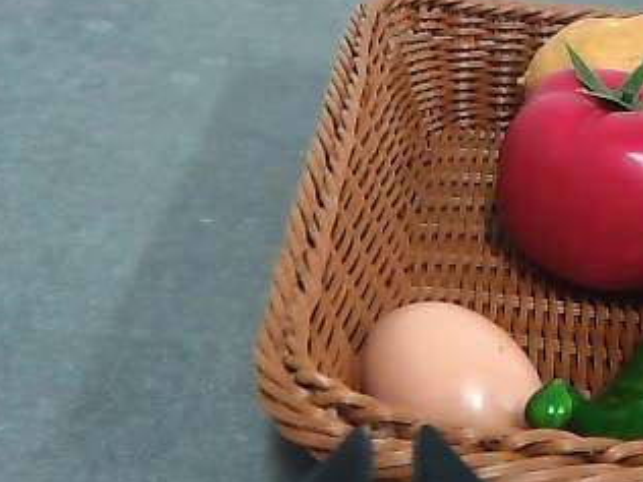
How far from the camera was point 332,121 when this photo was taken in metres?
0.323

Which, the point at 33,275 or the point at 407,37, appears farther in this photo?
the point at 407,37

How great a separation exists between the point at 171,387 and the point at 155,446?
25 millimetres

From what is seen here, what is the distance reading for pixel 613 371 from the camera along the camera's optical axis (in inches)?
11.68

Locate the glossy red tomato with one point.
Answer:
(617, 194)

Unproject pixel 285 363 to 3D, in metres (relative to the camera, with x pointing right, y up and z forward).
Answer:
(-0.008, -0.028, 0.215)

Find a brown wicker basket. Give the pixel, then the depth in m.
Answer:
[340, 255], 0.272 m

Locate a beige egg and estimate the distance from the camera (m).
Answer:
(450, 365), 0.238 m

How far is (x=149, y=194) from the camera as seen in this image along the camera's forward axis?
0.389 m

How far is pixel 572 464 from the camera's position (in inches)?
7.80

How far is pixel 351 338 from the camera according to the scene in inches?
10.44

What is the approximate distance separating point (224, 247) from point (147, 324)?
0.173 ft

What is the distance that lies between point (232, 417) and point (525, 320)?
0.107 meters

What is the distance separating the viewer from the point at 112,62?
0.495 metres

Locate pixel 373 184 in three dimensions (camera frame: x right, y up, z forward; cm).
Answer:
(1.8, 2.0, 32.7)

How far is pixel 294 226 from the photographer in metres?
0.265

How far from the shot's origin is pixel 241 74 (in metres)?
0.494

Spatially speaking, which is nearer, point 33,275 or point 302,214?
point 302,214

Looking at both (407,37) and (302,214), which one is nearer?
(302,214)

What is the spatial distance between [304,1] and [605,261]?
346 mm
